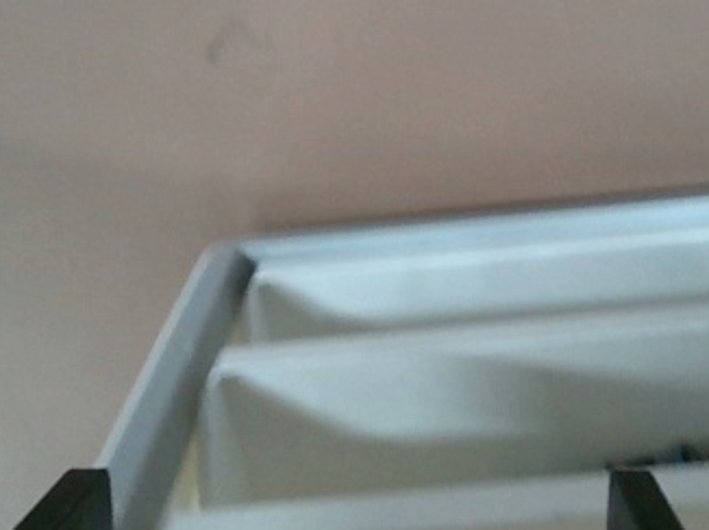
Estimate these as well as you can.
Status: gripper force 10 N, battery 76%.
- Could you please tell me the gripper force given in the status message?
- 10 N
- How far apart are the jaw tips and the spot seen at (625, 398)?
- about 12.6 cm
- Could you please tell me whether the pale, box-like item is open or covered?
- It is open, with its inside visible.
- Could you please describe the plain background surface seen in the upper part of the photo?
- It is a plain, pinkish-beige surface.
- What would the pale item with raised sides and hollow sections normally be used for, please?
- Storing or holding things
